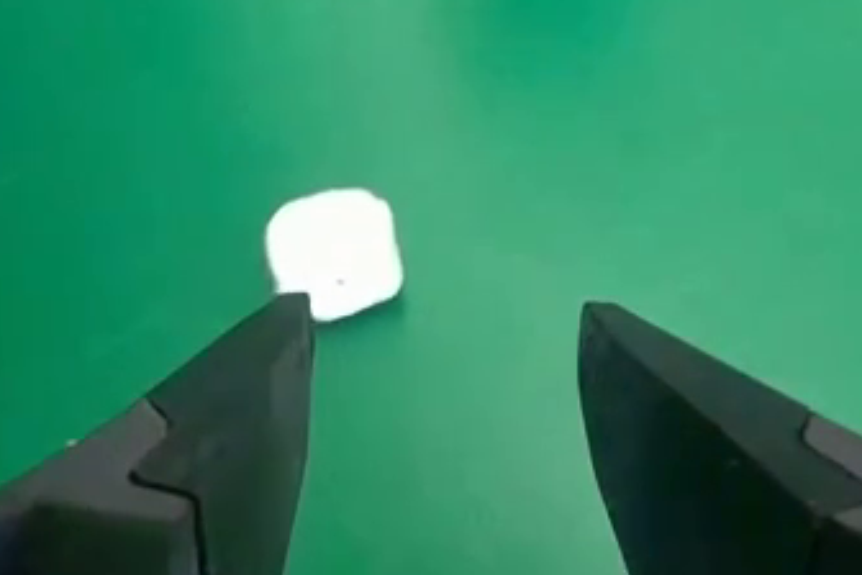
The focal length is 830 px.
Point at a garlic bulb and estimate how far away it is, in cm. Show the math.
Location: (332, 255)
Edges: (271, 270), (395, 239)
Span in the image = √((395 − 271)² + (270 − 239)²) = 128 px
Real span ≈ 3.3 cm
Distance = focal length × real span ÷ span in the image = 830 × 3.3 ÷ 128 = 21.4 cm
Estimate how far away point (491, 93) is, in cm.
25.9
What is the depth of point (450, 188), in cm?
24.4
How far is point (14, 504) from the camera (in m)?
0.035
